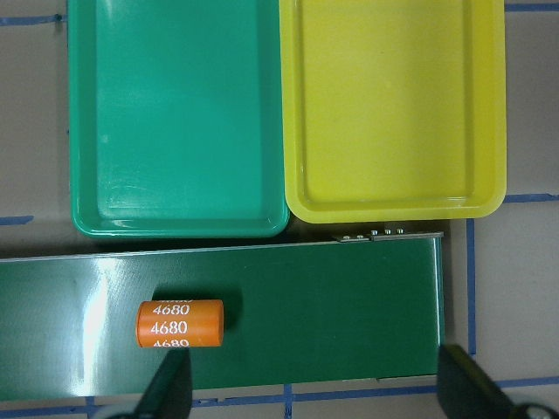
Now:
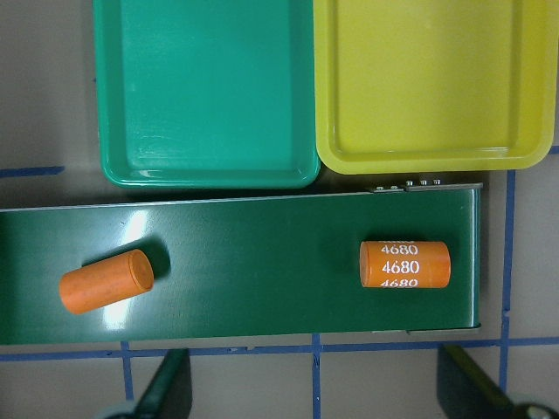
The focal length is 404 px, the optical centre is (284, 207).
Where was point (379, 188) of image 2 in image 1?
[346, 238]
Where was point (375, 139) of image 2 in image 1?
[342, 189]
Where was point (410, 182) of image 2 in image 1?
[374, 232]
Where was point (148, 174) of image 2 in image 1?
[119, 223]
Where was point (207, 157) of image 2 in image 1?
[179, 207]
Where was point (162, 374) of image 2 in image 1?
on the gripper
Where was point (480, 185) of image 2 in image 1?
[441, 234]
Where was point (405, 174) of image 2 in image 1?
[371, 223]
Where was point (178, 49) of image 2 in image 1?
[152, 103]
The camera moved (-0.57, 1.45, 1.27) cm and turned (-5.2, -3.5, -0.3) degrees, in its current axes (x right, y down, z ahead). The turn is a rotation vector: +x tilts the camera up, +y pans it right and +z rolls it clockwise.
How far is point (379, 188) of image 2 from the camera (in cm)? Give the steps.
In image 1: (346, 238)
Lens distortion: small
With the camera's turn undone = (346, 238) rotated by (5.2, 3.5, 0.3) degrees = (371, 202)
Shift in y = 202 - 188 = 14 px
Pixels from centre = 202 - 207 = -5 px
Depth = (focal length * move down - pixels from centre * move ahead) / shift = (404 * 1.45 - (-5) * 1.27) / 14 = (585.8 - (-6.35)) / 14 = 592.15 / 14 = 42.3 cm
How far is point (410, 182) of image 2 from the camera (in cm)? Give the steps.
In image 1: (374, 232)
Lens distortion: small
With the camera's turn undone = (374, 232) rotated by (5.2, 3.5, 0.3) degrees = (400, 196)
Shift in y = 196 - 182 = 14 px
Pixels from centre = 196 - 207 = -11 px
Depth = (focal length * move down - pixels from centre * move ahead) / shift = (404 * 1.45 - (-11) * 1.27) / 14 = (585.8 - (-13.97)) / 14 = 599.77 / 14 = 42.8 cm
